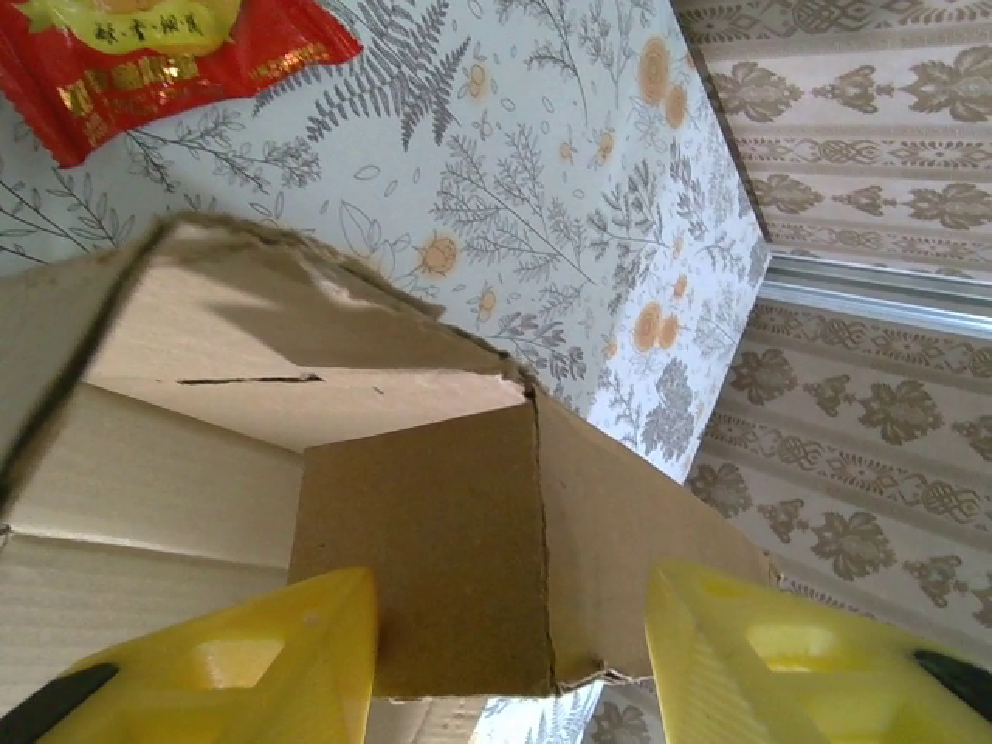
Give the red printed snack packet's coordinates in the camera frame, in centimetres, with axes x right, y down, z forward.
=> -10.5, -7.8, 15.3
